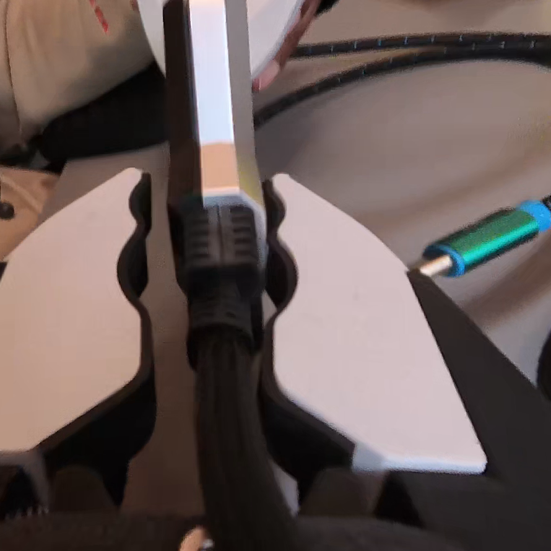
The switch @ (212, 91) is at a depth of 10.8cm.
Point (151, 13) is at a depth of 15.8cm.
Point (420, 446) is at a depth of 7.1cm.
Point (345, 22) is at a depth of 33.9cm.
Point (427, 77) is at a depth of 27.1cm.
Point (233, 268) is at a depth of 9.2cm.
